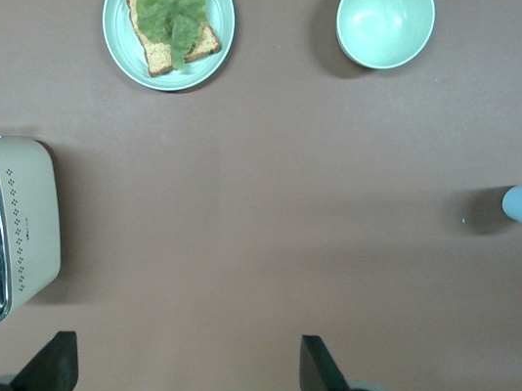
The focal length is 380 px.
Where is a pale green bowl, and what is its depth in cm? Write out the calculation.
Position in the image: (387, 12)
Edge pixels: (336, 21), (434, 21)
Size in pixels = 434 - 336 = 98 px
Actual size ~ 13.3 cm
Depth = focal length * actual size / size in pixels = 380 * 13.3 / 98 = 51.6 cm
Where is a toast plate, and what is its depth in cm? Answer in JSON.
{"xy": [122, 41], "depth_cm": 58.2}
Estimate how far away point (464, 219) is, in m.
0.626
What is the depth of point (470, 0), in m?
0.569
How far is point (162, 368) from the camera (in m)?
0.690
